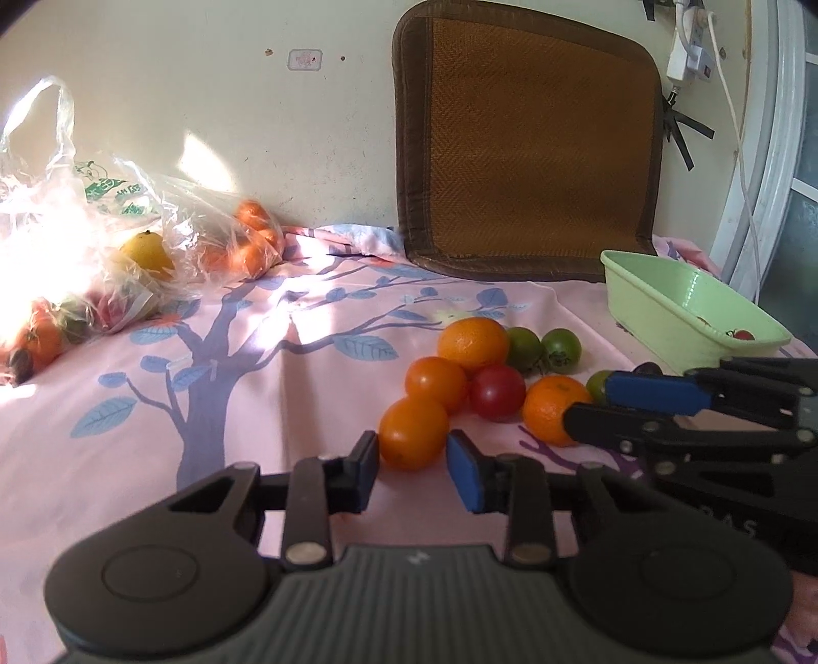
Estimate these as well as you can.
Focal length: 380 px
1. How wide is the red tomato, for grasping purposes?
2.9 cm.
2. how far away is the brown woven cushion from the camera in this shot
38.5 cm.
3. In this picture, how far from the camera is the red tomato?
18.4 cm.
